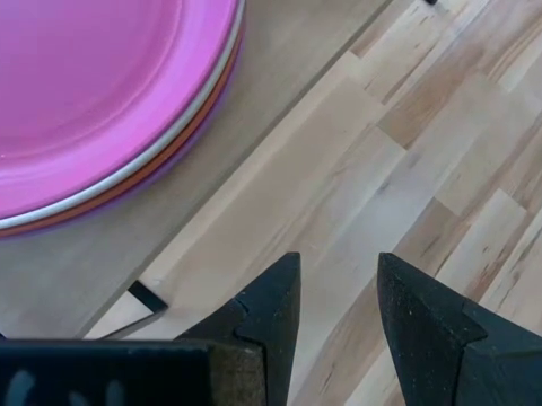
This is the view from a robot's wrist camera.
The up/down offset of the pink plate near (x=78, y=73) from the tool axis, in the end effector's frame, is 56 mm up.
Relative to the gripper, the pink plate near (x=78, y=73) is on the left.
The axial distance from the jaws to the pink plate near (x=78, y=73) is 56 mm.
